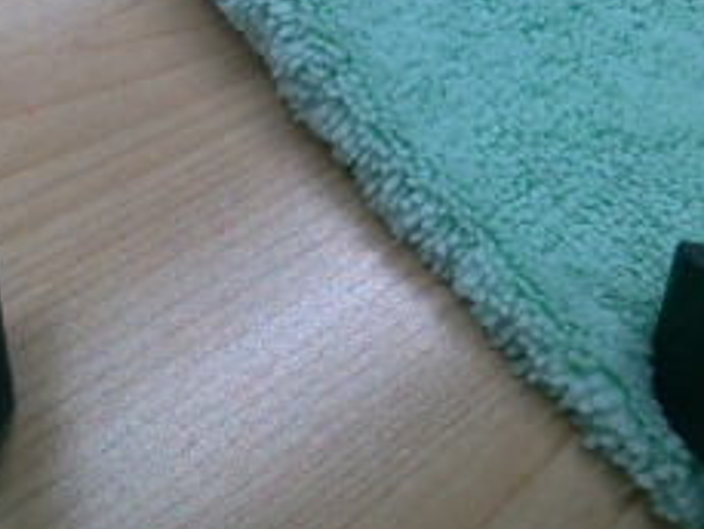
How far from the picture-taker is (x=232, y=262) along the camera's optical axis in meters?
0.10

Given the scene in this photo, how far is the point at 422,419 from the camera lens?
9.6 centimetres

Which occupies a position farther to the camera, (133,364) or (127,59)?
(127,59)

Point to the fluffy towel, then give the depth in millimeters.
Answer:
(650, 106), 113 millimeters

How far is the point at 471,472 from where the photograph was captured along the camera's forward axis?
94 mm

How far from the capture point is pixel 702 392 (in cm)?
8.3

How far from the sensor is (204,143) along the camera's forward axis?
0.11 metres

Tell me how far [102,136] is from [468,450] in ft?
0.25

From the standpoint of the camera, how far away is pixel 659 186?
107 millimetres

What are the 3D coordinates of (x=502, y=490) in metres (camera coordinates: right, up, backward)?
(0.020, -0.031, -0.093)

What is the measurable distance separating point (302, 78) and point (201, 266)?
0.108 ft

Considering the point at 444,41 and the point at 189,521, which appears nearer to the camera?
the point at 189,521

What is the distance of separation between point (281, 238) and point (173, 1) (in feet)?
0.18

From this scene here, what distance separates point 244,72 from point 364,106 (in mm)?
29

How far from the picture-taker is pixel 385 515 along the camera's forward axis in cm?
9.0

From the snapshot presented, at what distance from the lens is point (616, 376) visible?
0.294 ft

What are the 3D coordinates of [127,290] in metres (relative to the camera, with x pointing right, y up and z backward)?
(-0.034, -0.004, -0.098)

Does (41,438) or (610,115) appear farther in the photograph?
(610,115)
